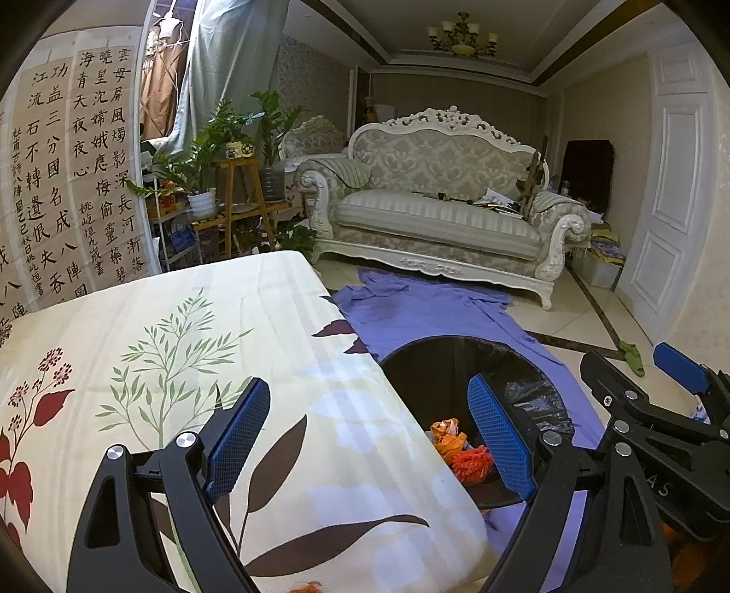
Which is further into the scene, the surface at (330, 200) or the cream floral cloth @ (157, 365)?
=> the surface at (330, 200)
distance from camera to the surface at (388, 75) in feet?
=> approx. 14.1 ft
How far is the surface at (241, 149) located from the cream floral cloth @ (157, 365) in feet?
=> approx. 4.3 ft
